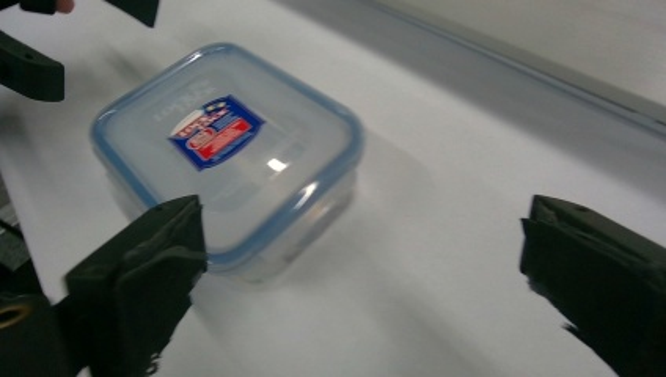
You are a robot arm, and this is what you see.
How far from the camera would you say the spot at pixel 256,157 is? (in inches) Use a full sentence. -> From the lens, the spot at pixel 256,157 is about 5.8 in away.
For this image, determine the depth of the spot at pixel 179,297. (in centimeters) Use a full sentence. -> The distance from the camera to the spot at pixel 179,297 is 7.2 cm.
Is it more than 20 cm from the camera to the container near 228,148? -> no
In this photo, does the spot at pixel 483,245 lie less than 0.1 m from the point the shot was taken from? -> no
